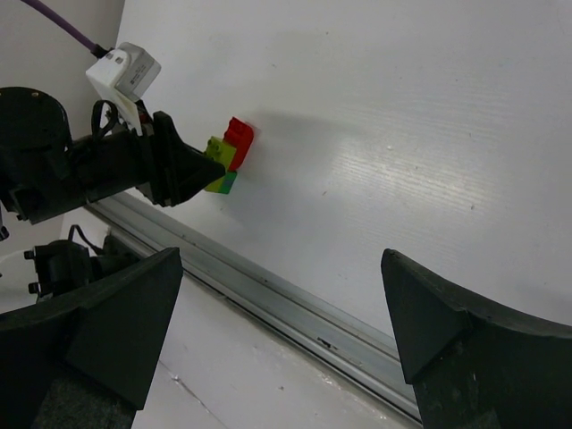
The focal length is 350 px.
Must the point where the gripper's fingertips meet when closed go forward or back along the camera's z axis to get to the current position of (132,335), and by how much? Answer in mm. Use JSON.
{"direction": "back", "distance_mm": 44}

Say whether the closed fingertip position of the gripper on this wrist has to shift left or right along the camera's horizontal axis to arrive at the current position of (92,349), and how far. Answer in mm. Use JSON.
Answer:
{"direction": "left", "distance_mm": 43}

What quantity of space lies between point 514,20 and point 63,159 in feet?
1.24

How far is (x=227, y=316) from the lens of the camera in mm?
445

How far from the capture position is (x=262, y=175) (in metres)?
0.43

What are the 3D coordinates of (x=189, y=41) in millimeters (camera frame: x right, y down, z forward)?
(-163, -264, 539)

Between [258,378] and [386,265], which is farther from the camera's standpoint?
[258,378]

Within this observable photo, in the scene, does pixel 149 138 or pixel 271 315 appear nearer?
pixel 149 138

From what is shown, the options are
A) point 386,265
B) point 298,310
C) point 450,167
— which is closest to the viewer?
point 386,265

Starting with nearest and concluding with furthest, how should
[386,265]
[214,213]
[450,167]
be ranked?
[386,265] < [450,167] < [214,213]

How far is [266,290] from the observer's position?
1.393 ft

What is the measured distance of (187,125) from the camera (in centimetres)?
52.8

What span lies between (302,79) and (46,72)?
1.825ft

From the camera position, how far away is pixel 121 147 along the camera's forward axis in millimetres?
323

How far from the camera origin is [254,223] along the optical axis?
0.44 meters

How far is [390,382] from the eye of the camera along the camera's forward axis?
33.4cm

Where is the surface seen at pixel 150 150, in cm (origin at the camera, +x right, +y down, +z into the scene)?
(-13.6, -5.8, 33.1)

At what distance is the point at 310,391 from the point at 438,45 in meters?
0.36

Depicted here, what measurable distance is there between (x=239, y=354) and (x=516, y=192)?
1.136ft

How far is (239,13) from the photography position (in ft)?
1.56

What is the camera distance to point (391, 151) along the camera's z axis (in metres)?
0.34

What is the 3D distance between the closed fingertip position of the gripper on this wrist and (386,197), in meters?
0.21

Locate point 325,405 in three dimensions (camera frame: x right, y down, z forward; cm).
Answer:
(3.3, 19.8, 35.7)

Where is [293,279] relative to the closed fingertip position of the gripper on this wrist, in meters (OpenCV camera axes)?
(0.005, 0.057, 0.249)

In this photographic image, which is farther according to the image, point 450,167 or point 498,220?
point 450,167

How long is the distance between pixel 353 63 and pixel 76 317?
358 mm

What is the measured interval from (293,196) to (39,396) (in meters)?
0.34
